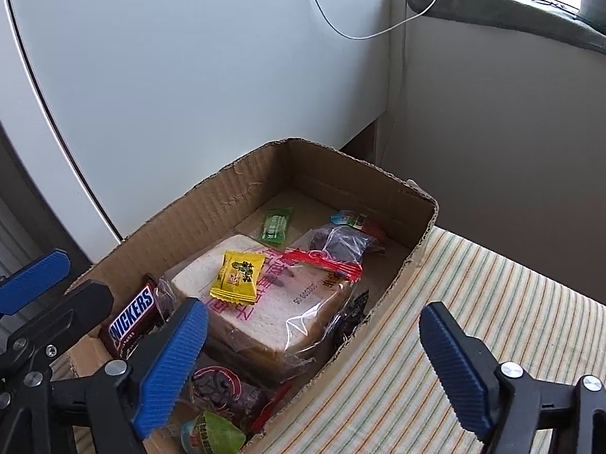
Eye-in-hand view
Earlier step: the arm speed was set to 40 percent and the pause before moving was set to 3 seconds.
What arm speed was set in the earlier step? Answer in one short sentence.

The arm speed was set to 40 percent.

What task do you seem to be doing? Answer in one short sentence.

I seem to be picking snacks out of a cardboard box or putting them into it.

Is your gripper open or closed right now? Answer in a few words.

It is open.

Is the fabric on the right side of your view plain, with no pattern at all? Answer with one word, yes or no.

No

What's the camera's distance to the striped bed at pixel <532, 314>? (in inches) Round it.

Around 8 inches.

